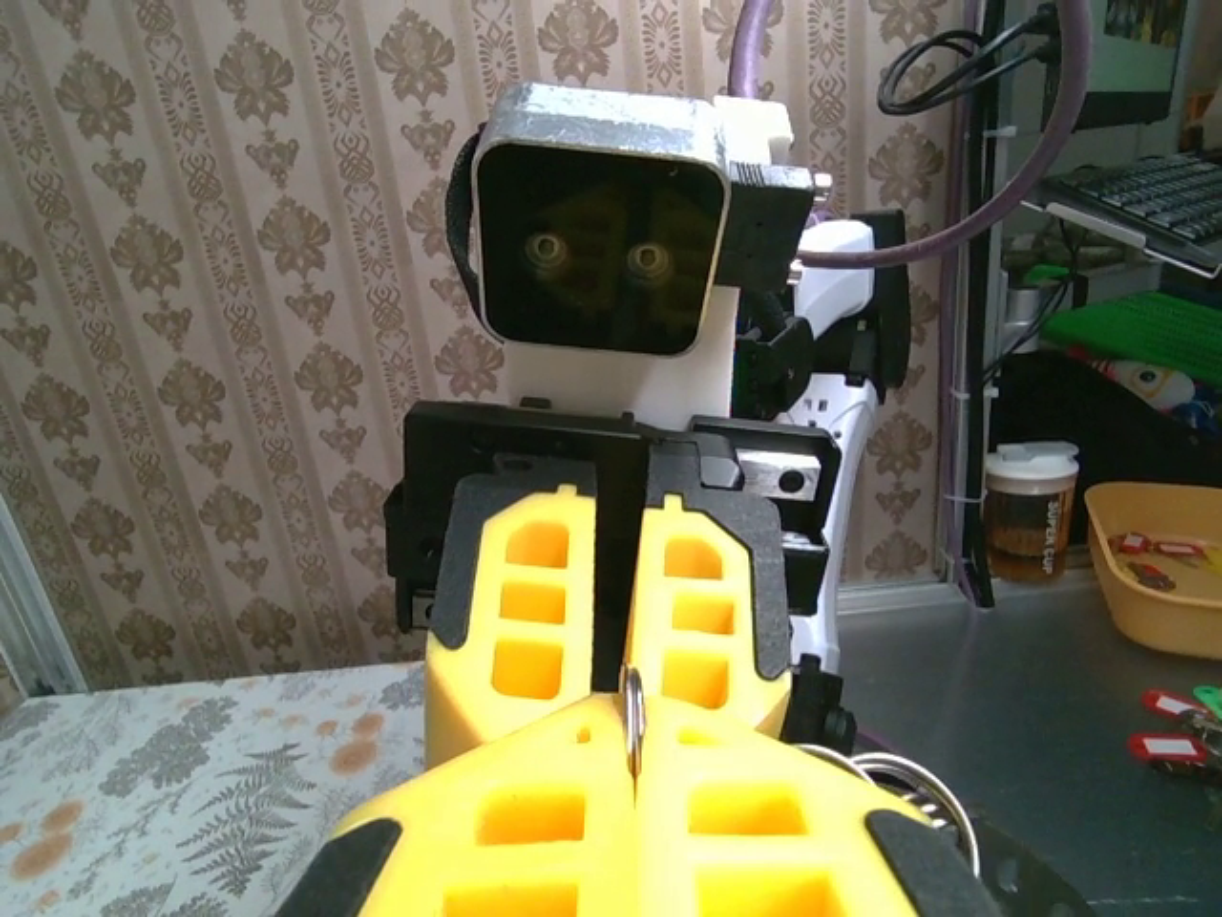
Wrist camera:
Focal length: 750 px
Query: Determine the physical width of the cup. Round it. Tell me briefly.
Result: 8 centimeters wide.
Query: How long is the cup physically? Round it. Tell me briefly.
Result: I make the cup about 14 centimeters.
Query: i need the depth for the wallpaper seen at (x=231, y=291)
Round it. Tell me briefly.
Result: Approximately 70 centimeters.
